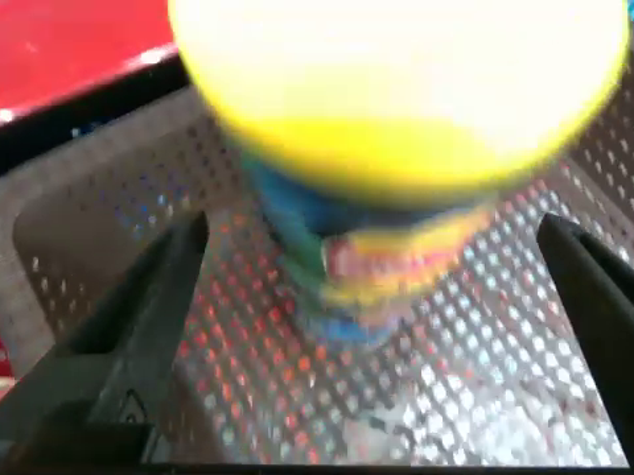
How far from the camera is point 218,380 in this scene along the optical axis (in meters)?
0.252

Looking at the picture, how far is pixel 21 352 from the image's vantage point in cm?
18.8

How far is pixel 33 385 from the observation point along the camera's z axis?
0.237ft

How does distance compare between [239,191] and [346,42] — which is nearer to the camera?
[346,42]

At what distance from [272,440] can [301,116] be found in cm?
21.1

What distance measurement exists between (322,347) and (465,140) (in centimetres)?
19.9

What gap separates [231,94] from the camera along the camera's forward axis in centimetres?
8.0

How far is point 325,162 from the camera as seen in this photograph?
0.077 meters

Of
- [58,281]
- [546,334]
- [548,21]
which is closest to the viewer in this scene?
[548,21]

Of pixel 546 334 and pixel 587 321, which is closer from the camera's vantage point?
pixel 587 321

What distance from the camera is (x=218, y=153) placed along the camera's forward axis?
23.9 cm

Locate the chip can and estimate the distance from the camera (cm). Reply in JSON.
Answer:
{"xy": [402, 119], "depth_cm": 7.8}

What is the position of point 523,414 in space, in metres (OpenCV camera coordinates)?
(0.117, 0.101, 0.240)

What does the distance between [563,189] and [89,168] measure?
28.3 cm

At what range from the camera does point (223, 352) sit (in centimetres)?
25.6

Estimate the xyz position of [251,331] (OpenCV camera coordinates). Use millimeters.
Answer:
(-38, 56, 260)

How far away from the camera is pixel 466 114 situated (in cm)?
7.7

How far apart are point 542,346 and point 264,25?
24.6 cm
